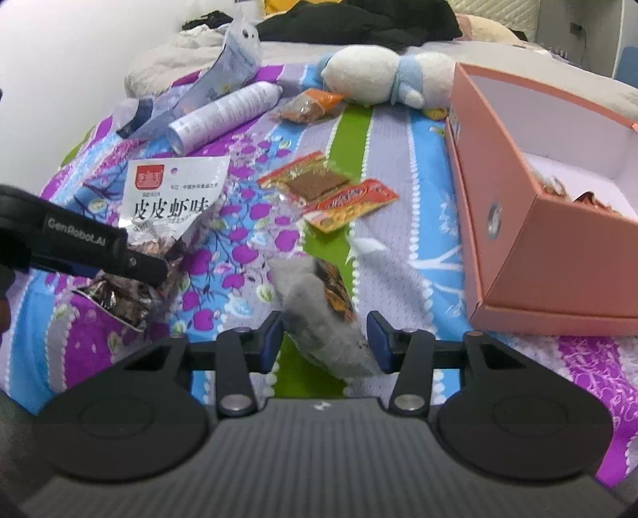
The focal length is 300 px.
Operator: Would the bedspread at (399, 167) be farther from the viewpoint than the pink box at (530, 223)? Yes or no?
Robot: yes
Operator: Would pixel (409, 89) be farther from the viewpoint than pixel (236, 395)? Yes or no?
Robot: yes
Operator: Would pixel (231, 271) be farther from the viewpoint than pixel (302, 299)? Yes or no?
Robot: yes
